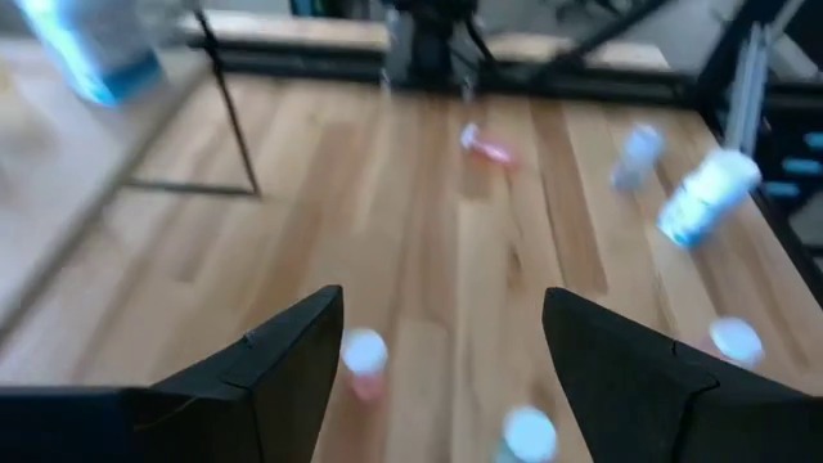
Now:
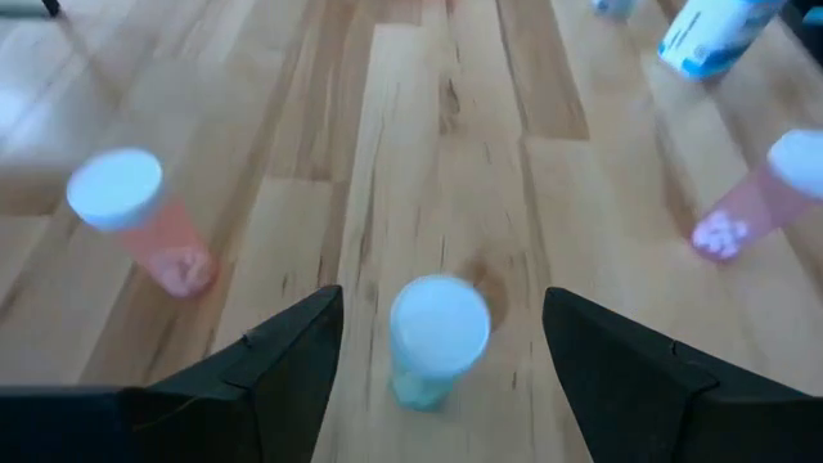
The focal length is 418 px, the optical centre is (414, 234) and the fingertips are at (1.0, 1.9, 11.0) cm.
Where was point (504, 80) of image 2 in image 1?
[550, 247]
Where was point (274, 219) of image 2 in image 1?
[412, 350]
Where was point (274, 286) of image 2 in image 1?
[418, 397]
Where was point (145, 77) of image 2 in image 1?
[316, 244]
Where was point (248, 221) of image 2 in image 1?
[397, 352]
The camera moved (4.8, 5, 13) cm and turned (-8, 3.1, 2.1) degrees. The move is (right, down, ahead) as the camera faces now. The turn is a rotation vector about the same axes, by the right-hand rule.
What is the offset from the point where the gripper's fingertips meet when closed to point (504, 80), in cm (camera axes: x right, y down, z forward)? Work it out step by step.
Match in image 1: (550, 247)
Lens distortion: small
Without the rotation = (550, 247) rotated by (8, -3.1, -2.1) degrees = (525, 184)
Parallax in y = 184 - 80 = 104 px
Pixels from centre = 184 - 234 = -50 px
Depth = (focal length × move down - pixels from centre × move ahead) / parallax = (418 × 5 - (-50) × 13) / 104 = (2090 - (-650)) / 104 = 2740 / 104 = 26.3 cm
Right of the camera = (x - centre x) × depth / focal length = (504 - 414) × 26.3 / 418 = 5.7 cm
Down from the camera = (y - centre y) × depth / focal length = (80 - 234) × 26.3 / 418 = -9.7 cm
From the fingertips = (right, down, depth) - fingertips = (5.7, -9.7, 26.3) - (1.0, 1.9, 11.0) = (4.7, -11.6, 15.3) cm
Between the fingers? no
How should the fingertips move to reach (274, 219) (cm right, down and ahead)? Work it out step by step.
Match in image 1: (412, 350)
Lens distortion: small
Without the rotation = (412, 350) rotated by (8, -3.1, -2.1) degrees = (393, 290)
Parallax in x = 393 - 274 = 119 px
Pixels from centre = 393 - 414 = -21 px
Depth = (focal length × move right - pixels from centre × move ahead) / parallax = (418 × 4.8 - (-21) × 13) / 119 = (2006.4 - (-273)) / 119 = 2279.4 / 119 = 19.2 cm
Right of the camera = (x - centre x) × depth / focal length = (274 - 414) × 19.2 / 418 = -6.4 cm
Down from the camera = (y - centre y) × depth / focal length = (219 - 234) × 19.2 / 418 = -0.7 cm
From the fingertips = (right, down, depth) - fingertips = (-6.4, -0.7, 19.2) - (1.0, 1.9, 11.0) = (-7.4, -2.6, 8.2) cm
Between the fingers? no
